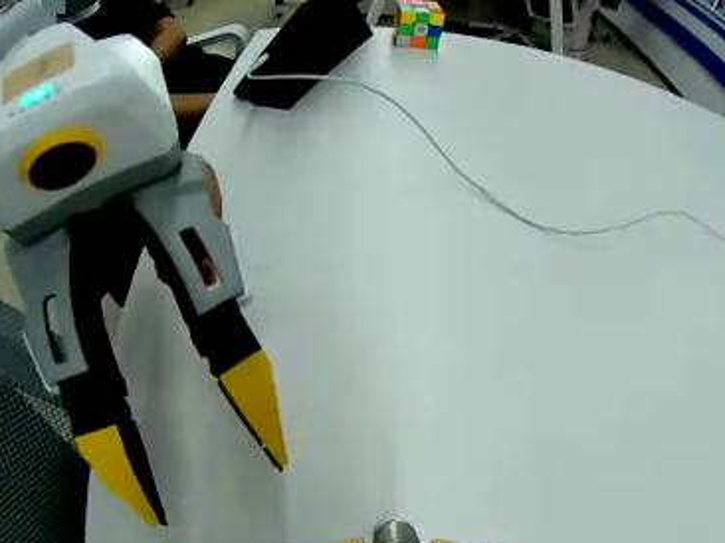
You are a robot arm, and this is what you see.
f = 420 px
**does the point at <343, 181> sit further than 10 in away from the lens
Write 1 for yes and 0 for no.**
1

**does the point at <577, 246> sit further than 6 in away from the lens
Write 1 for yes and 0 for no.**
1

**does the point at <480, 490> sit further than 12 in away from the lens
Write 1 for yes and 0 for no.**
0

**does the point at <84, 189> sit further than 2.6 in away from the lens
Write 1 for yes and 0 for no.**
1

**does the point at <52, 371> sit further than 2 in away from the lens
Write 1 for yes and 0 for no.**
1

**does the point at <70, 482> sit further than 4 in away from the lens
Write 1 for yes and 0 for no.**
1

